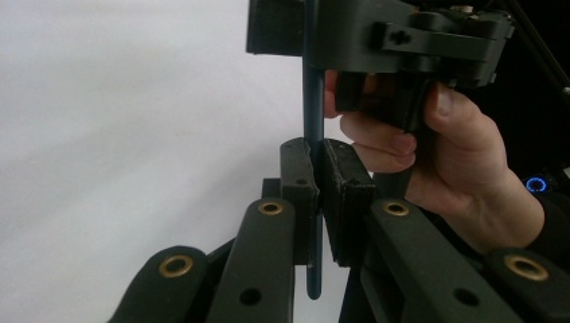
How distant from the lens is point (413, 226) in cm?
6.7

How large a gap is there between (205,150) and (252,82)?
128 millimetres

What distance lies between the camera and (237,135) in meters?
0.273

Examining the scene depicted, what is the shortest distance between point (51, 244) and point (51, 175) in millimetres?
37

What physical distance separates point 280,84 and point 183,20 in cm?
13.2

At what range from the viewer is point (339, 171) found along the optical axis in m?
0.086

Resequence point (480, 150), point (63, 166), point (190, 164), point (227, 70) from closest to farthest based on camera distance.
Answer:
1. point (63, 166)
2. point (480, 150)
3. point (190, 164)
4. point (227, 70)

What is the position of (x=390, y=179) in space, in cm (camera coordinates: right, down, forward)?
(7.2, 1.2, 19.9)

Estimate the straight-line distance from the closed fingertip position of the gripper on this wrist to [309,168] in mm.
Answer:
22

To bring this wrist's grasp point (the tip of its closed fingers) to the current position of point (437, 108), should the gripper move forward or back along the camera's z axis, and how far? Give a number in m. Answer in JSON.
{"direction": "forward", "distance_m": 0.044}

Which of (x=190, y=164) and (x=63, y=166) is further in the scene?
(x=190, y=164)

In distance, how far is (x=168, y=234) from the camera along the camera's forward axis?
0.181m

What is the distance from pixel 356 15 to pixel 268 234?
0.067m

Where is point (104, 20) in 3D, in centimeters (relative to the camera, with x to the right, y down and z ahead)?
(-14.2, -11.1, 22.8)

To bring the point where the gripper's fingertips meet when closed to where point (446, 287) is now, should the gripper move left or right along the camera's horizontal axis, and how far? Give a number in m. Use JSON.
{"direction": "right", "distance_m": 0.018}

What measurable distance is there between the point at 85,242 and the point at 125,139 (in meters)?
0.072

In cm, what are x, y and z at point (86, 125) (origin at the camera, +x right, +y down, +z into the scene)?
(-12.2, -2.2, 17.8)

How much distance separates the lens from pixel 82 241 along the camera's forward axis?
14.8 cm

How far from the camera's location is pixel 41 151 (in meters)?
0.154

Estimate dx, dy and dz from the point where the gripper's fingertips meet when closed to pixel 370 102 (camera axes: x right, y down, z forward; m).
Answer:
(0.046, -0.040, 0.080)

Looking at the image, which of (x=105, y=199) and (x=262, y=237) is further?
(x=105, y=199)

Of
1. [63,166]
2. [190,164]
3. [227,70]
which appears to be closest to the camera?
[63,166]

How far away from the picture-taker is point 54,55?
0.185 metres

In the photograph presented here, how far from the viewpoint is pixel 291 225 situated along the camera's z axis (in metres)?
0.068

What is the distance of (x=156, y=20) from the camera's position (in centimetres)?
27.1

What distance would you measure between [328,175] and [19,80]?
186 mm
